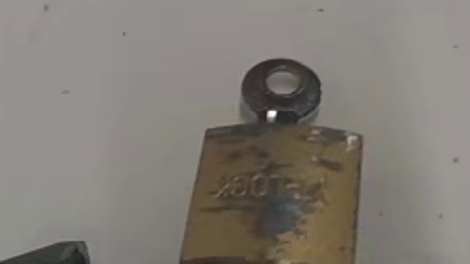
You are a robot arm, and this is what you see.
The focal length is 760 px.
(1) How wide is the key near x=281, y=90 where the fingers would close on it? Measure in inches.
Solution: 0.5 inches
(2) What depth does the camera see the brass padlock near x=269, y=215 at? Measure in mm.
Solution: 100 millimetres
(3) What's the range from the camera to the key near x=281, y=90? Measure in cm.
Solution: 11.8 centimetres
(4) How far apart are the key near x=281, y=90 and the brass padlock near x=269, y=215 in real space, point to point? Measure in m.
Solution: 0.026 metres
